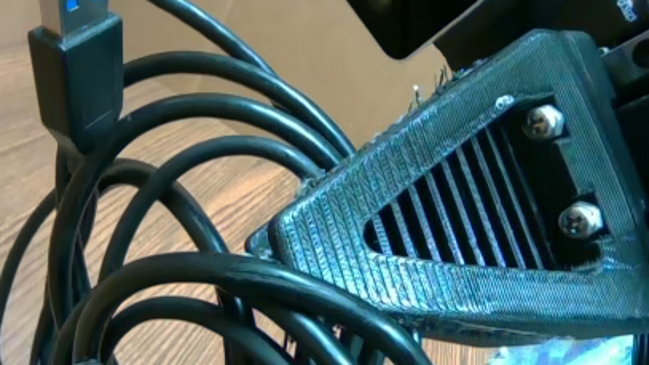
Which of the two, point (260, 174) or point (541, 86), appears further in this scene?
point (260, 174)

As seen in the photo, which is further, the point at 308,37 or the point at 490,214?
the point at 308,37

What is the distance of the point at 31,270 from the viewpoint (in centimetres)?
44.8

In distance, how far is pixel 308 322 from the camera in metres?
0.085

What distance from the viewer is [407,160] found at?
94 mm

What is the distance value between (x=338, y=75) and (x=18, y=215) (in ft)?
1.488

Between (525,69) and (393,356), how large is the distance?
0.063 metres

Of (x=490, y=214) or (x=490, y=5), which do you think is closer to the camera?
(x=490, y=214)

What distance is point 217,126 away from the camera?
0.820 meters

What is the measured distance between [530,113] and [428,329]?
1.90 inches

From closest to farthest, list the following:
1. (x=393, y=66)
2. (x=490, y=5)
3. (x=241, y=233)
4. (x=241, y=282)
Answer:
(x=241, y=282), (x=490, y=5), (x=241, y=233), (x=393, y=66)

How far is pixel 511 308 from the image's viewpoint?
92mm

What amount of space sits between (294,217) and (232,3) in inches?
28.82

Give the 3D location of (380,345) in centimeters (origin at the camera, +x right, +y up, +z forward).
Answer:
(0.9, -2.7, 8.5)

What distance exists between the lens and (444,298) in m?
0.089

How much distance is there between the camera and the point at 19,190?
51.4 centimetres

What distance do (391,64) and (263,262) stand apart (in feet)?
2.226

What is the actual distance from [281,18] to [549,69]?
2.227 feet

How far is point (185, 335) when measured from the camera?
0.474 meters

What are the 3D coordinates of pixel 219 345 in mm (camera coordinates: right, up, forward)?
(-100, -155, 482)

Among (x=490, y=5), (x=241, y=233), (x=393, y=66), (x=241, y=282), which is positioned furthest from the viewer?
(x=393, y=66)

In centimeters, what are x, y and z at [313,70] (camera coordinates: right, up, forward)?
(-1.7, 16.1, 76.1)

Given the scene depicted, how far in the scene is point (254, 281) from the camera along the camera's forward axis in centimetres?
8.1
